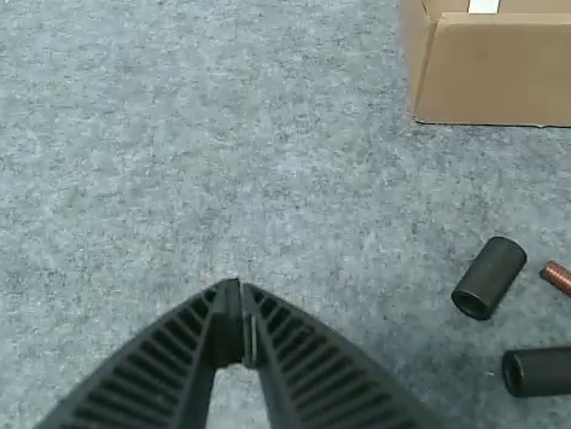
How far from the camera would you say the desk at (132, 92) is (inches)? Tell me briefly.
Around 12.4 in.
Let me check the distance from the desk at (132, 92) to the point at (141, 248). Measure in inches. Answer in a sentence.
My estimate is 4.2 in.
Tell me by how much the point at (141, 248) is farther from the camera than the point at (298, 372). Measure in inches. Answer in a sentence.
The point at (141, 248) is 6.2 in farther back.
